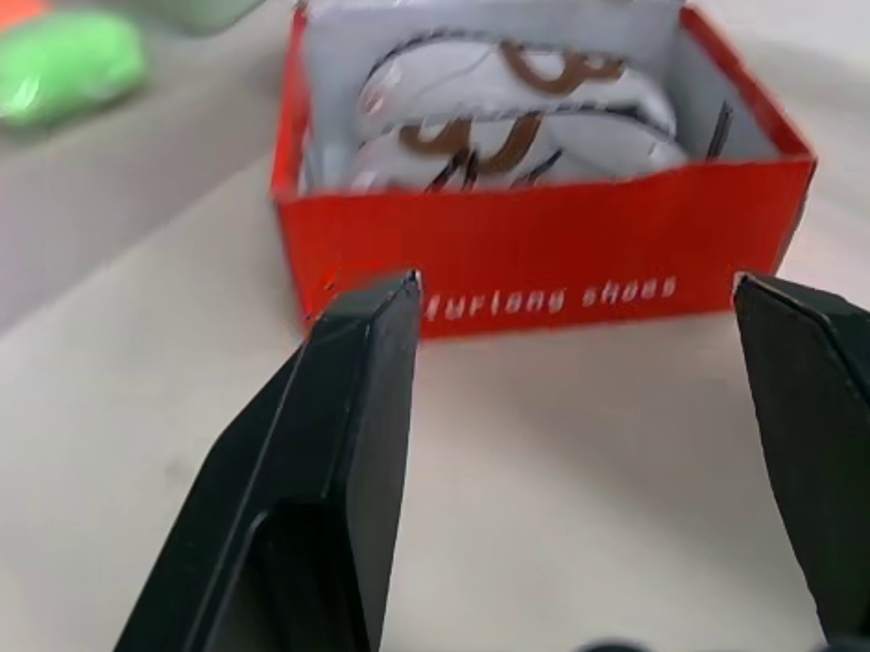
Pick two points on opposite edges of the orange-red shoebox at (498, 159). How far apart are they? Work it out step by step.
Physical span ≈ 19.4 cm
Endpoints: (272, 179), (799, 134)
Span in pixels = √((799 - 272)² + (179 - 134)²) = 529 px
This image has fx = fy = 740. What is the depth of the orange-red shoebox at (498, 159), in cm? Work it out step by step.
Distance = focal length · physical span / span in pixels = 740 · 19.4 / 529 = 27.1 cm
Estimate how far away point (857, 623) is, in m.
0.069
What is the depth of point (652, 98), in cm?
34.1
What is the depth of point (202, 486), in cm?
6.3
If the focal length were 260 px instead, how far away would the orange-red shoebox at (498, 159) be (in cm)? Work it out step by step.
Distance = focal length · physical span / span in pixels = 260 · 19.4 / 529 = 9.5 cm
